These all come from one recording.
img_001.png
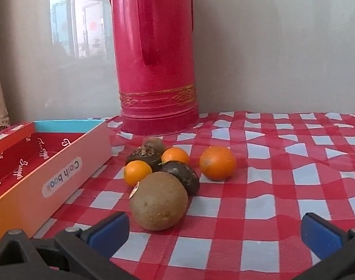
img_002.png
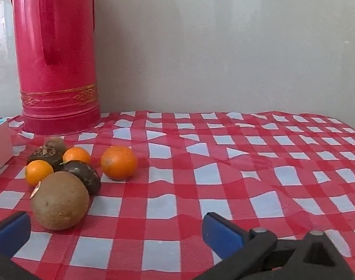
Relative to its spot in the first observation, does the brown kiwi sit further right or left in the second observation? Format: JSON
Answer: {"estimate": "left"}
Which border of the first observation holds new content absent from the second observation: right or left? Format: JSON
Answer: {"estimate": "left"}
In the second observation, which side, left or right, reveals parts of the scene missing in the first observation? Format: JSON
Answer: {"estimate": "right"}
